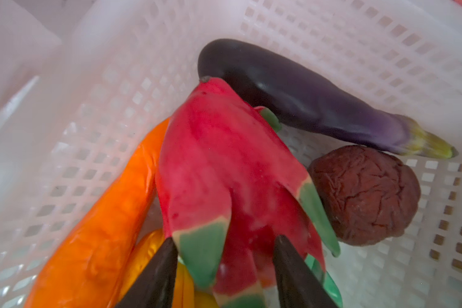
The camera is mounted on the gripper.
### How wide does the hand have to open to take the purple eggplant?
3.5cm

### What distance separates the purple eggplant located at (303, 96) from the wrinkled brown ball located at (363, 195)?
7.3cm

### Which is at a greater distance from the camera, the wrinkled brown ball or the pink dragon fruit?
the wrinkled brown ball

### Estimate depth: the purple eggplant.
14.5cm

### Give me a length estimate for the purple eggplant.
18.1cm

